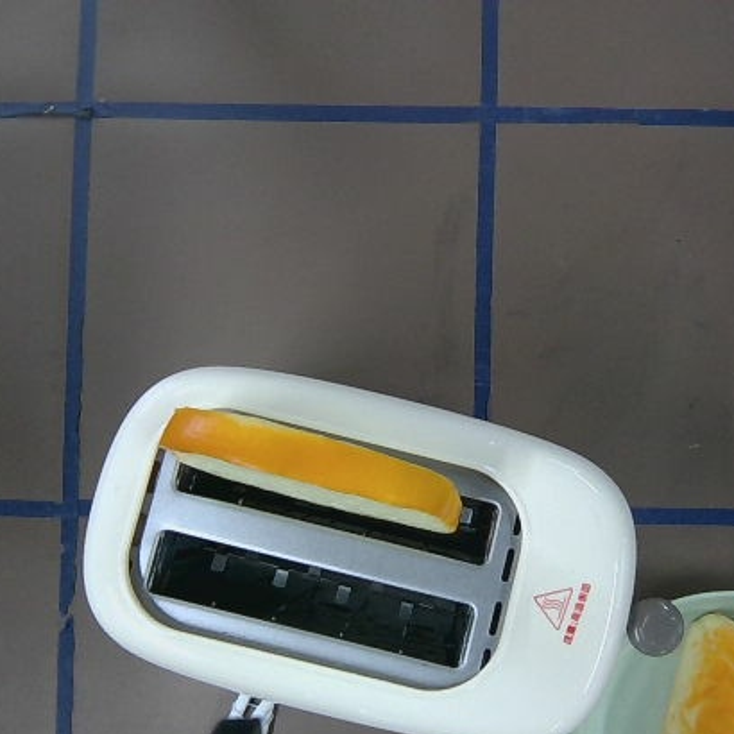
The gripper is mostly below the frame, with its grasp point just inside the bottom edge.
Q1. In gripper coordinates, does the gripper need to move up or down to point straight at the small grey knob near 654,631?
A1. down

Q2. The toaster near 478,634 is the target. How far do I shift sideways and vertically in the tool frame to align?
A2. 0.1 cm to the left, 4.3 cm down

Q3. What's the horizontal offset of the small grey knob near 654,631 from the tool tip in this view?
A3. 7.4 cm to the right

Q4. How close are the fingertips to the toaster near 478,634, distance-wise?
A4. 17.4 cm

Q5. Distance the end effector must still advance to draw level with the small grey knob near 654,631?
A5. 18.6 cm

